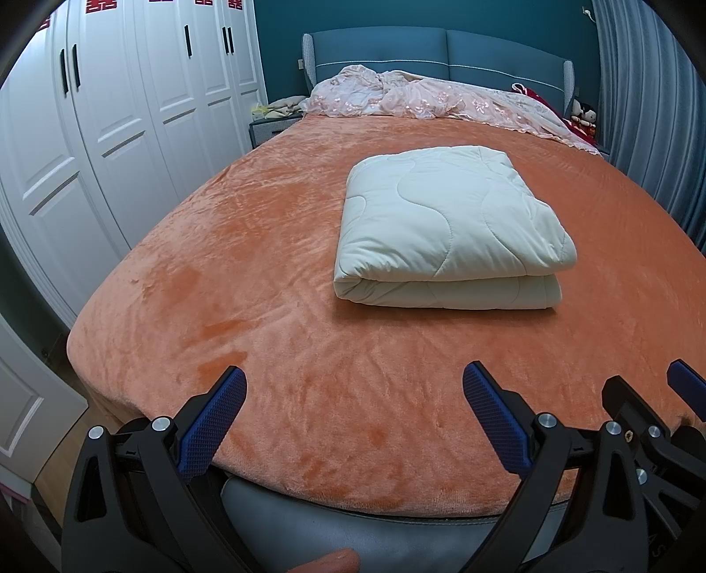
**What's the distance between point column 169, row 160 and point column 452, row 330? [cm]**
144.3 cm

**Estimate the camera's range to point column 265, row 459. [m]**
0.181 m

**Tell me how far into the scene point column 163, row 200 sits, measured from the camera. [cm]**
105.0 cm

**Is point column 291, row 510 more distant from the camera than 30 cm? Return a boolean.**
false

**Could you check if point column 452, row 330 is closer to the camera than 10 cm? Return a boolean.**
false

